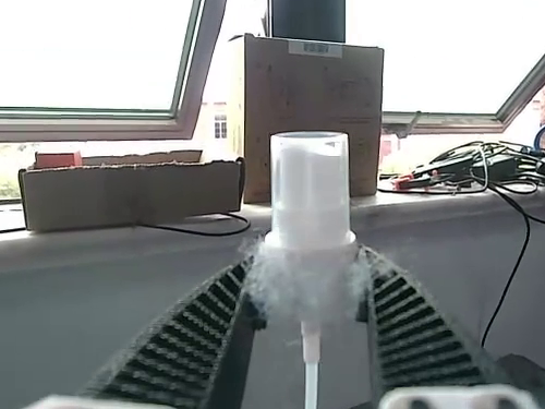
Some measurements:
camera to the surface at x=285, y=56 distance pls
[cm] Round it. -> 53
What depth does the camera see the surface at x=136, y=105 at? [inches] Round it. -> 34
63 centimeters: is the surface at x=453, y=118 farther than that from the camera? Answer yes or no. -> yes
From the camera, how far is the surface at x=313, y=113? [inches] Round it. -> 22
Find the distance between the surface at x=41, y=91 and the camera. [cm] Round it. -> 78
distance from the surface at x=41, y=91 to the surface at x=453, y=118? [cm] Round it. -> 93
